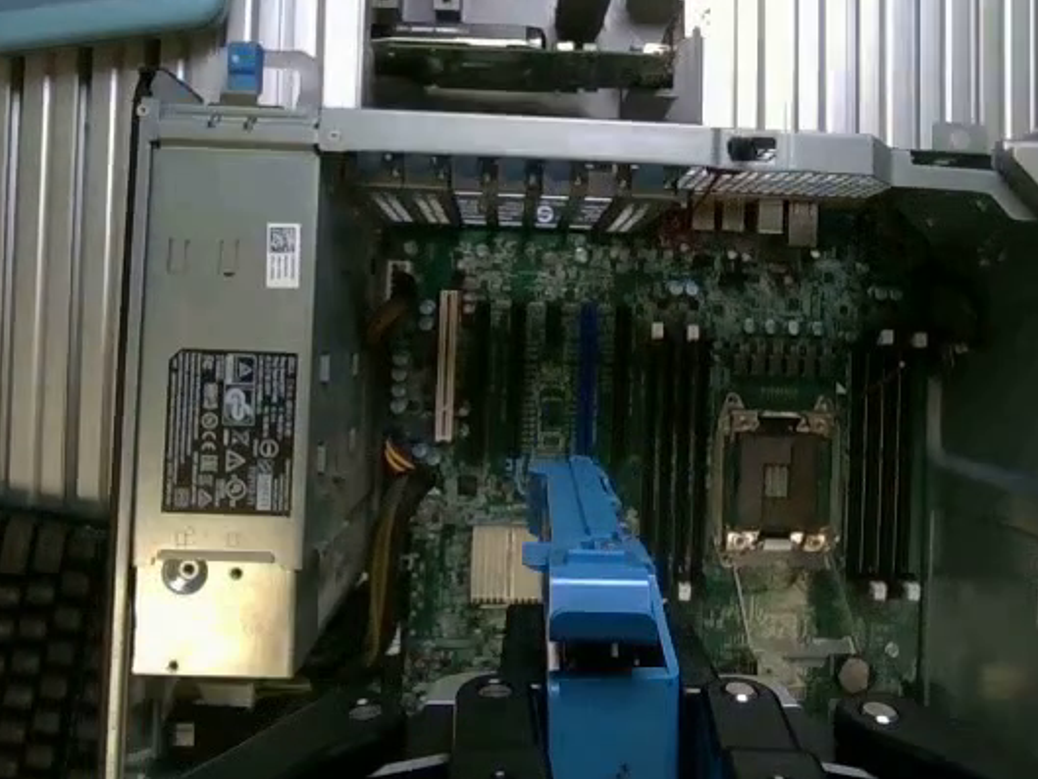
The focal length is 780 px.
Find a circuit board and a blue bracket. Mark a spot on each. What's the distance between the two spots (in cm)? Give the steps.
Circuit board: pixel (640, 356), depth ≈ 45.8 cm
Blue bracket: pixel (609, 713), depth ≈ 10.2 cm
Offset in the image plane ≈ 6.3 cm
Depth offset = 45.8 − 10.2 = 35.6 cm
Straight-line distance = √(offset in the image plane² + depth offset²) = √(6.3² + 35.6²) = 36.2 cm
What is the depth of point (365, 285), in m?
0.407
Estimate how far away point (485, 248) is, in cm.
45.4
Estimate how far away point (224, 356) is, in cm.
30.3
